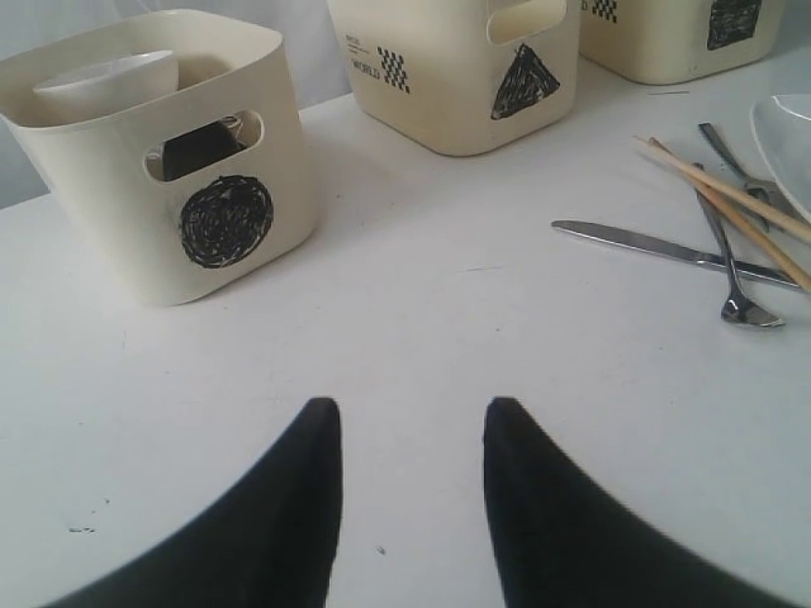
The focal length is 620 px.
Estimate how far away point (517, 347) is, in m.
0.35
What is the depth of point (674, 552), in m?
0.07
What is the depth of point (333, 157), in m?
0.60
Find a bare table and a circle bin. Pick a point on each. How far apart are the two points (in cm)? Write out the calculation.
Bare table: pixel (418, 305), depth: about 39.7 cm
Circle bin: pixel (166, 209), depth: about 38.6 cm
Gap in the image plane: about 16.7 cm
Depth gap = 39.7 - 38.6 = 1.1 cm
Distance = sqrt(gap in the image plane^2 + depth gap^2) = sqrt(16.7^2 + 1.1^2) = 16.7 cm
